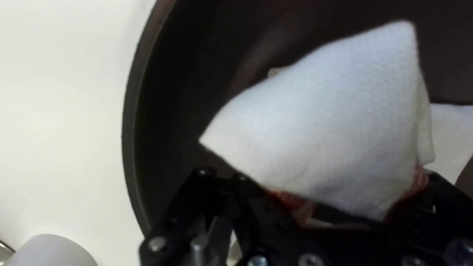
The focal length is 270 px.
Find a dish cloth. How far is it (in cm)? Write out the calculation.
Pixel: (332, 126)
Endpoints: (279, 191), (415, 32)
Size in the image = √((415 − 279)² + (191 − 32)²) = 209 px
Physical size ≈ 8.5 cm
Distance = focal length × physical size ÷ size in the image = 270 × 8.5 ÷ 209 = 11.0 cm
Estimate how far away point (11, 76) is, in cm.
19.7
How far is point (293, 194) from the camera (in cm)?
11.8
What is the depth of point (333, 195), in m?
0.116
